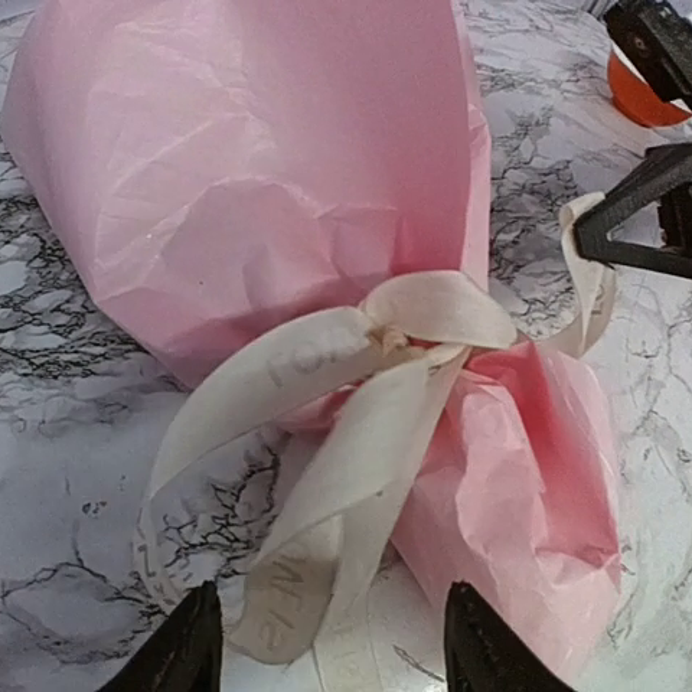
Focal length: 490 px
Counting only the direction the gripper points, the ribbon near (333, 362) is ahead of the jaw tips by 8.0 centimetres.
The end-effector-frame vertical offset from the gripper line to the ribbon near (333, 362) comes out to 1.9 centimetres up.
